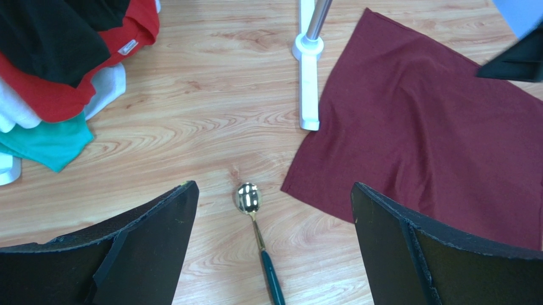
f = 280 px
How far does the hand need to go straight ahead to be even with the spoon seen at (248, 198)?
approx. 12.8cm
How far do I shift left or right to line up with the spoon seen at (248, 198)?
left: 3.9cm
